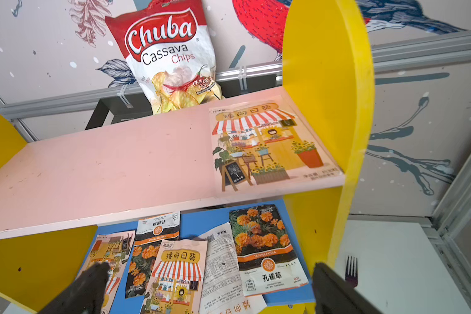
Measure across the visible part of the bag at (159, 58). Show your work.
Real span: about 15.8 cm
Edges: (131, 70), (210, 39)
Apparent span = sqrt((210 - 131)^2 + (70 - 39)^2) = 85 px
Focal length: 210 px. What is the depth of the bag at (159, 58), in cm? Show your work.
Distance from the camera = focal length * real span / apparent span = 210 * 15.8 / 85 = 39.0 cm
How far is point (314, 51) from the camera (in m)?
0.21
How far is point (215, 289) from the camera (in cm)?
38.0
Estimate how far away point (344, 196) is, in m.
0.20
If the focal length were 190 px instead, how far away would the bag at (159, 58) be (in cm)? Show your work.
Distance from the camera = focal length * real span / apparent span = 190 * 15.8 / 85 = 35.3 cm
